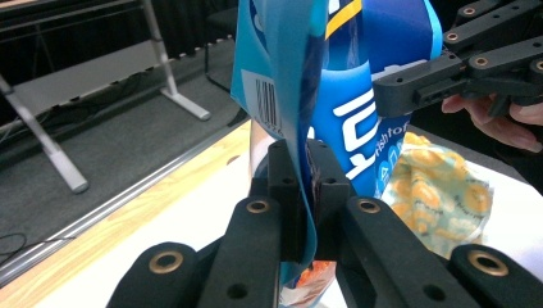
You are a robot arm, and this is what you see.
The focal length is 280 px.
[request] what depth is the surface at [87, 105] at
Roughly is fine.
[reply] 1830mm
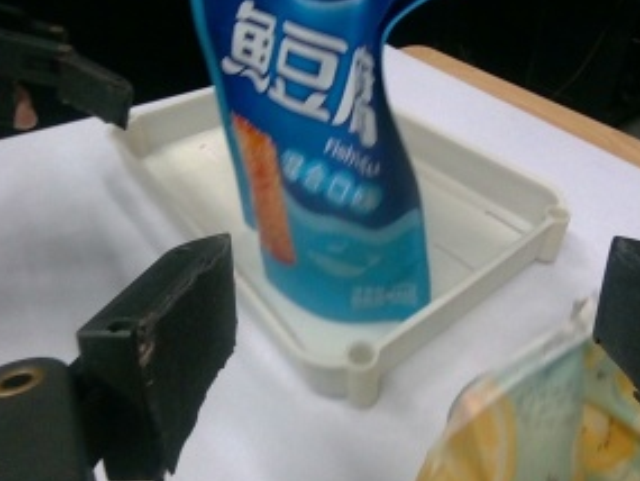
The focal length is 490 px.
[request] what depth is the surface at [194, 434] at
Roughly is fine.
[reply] 247mm
